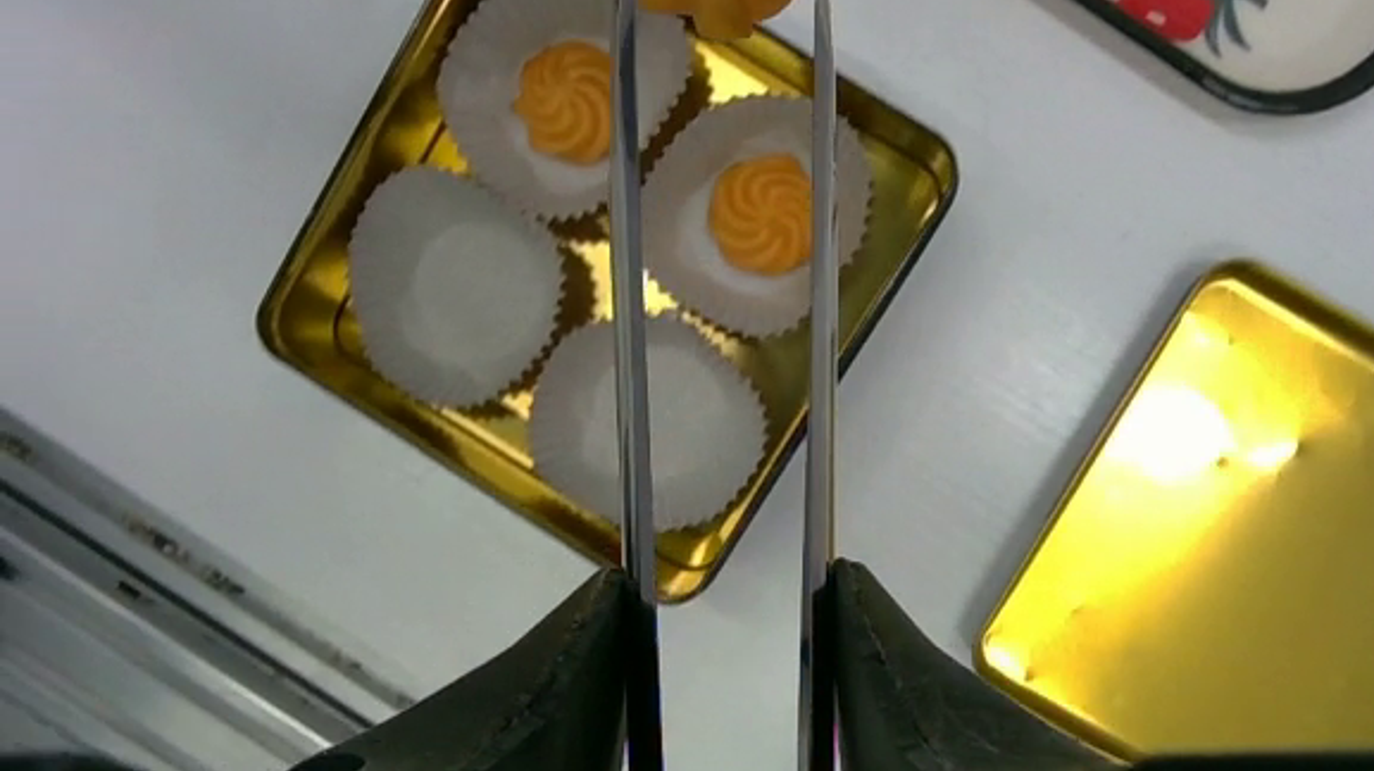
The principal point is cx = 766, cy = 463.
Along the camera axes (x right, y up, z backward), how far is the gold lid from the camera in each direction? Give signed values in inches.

(7.0, -0.9, -13.2)

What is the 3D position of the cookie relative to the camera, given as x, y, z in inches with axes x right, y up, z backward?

(-2.7, 4.9, -12.6)

